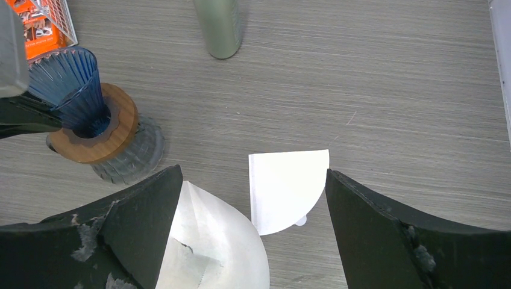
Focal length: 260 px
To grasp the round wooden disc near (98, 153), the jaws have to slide left.
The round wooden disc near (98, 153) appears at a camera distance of 29 centimetres.
